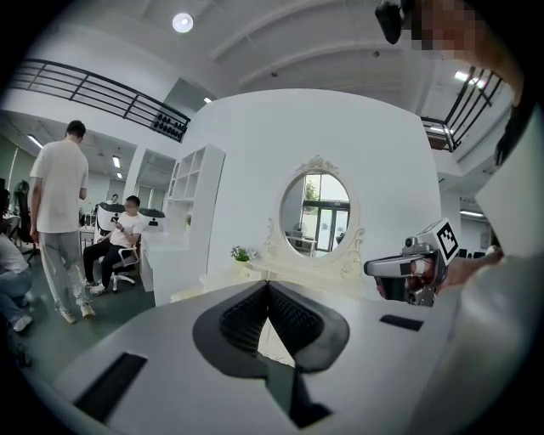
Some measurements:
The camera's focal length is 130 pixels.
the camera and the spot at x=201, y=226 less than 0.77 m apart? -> no
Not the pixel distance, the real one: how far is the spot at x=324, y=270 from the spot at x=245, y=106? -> 2.1 m
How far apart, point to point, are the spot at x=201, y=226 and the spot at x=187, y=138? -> 2.7 m
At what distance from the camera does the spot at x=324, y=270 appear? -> 0.7 m
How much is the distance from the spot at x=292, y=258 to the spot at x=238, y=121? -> 1.8 m
